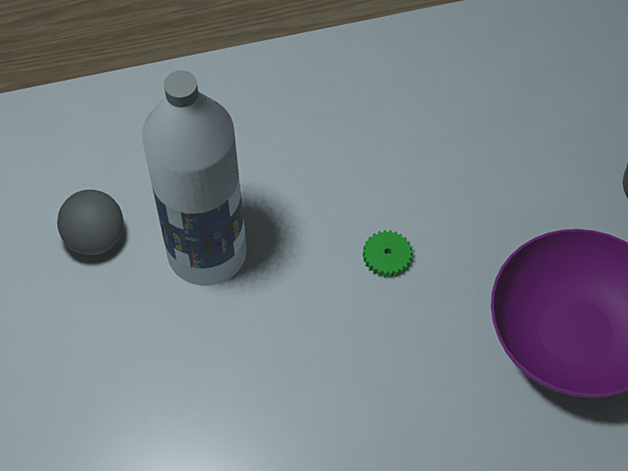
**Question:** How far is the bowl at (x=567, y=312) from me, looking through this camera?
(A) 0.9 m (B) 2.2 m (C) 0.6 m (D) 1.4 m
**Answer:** D

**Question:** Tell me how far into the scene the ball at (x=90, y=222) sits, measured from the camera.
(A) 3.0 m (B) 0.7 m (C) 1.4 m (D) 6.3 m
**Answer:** C

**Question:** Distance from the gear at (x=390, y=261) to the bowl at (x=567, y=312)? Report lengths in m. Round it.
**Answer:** 0.2 m.

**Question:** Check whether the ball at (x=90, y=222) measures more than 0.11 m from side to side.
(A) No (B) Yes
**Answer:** A

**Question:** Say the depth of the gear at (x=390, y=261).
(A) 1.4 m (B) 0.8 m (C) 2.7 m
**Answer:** A

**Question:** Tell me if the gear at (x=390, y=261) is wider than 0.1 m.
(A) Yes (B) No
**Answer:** B

